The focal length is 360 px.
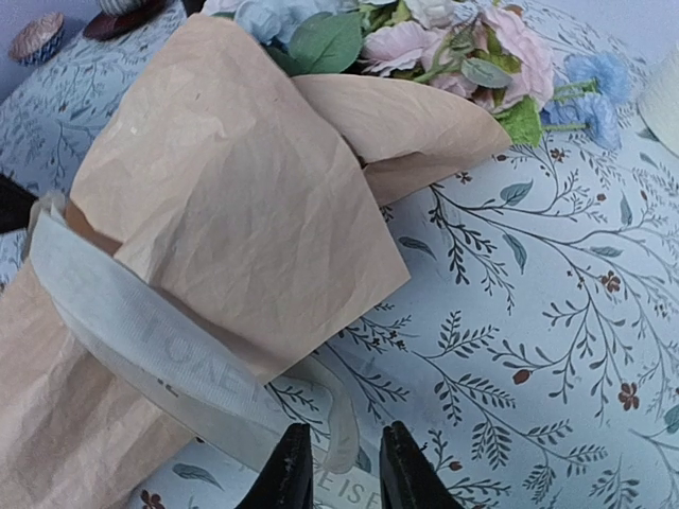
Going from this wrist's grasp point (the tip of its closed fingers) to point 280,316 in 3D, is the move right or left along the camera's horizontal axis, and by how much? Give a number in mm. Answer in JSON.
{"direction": "left", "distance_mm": 25}

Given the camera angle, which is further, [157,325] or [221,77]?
[221,77]

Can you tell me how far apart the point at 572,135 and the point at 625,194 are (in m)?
0.066

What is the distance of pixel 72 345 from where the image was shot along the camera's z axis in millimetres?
95

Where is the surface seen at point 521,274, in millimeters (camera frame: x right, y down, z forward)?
(109, 13, 200)

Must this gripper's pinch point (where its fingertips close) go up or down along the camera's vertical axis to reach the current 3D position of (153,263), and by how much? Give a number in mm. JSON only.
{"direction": "up", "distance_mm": 49}

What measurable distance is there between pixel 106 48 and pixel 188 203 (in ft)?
1.571

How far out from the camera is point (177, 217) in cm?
10.8

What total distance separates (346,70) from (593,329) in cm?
21.3

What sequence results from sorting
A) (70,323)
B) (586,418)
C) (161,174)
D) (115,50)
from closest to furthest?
(70,323) < (161,174) < (586,418) < (115,50)

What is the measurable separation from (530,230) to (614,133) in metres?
0.123

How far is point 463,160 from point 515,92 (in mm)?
51

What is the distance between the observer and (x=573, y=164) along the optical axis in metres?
0.234

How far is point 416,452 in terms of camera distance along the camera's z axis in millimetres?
74

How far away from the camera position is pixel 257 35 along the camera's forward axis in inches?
7.05

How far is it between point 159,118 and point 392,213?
0.147 m

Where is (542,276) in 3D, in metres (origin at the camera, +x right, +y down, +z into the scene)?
(0.124, 0.015, 0.198)

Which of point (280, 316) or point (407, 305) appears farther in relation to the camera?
point (407, 305)

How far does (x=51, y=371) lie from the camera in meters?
0.093

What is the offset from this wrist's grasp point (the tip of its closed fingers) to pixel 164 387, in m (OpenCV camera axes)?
(-0.058, -0.009, 0.007)

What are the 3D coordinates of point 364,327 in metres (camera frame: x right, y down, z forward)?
(0.013, 0.041, 0.194)

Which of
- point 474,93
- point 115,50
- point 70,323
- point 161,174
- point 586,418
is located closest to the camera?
point 70,323

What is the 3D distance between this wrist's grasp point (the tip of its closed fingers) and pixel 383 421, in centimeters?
8.8

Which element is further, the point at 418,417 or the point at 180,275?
the point at 418,417

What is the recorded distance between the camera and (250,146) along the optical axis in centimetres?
11.8

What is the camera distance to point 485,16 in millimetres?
171

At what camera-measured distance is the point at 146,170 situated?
4.69 inches
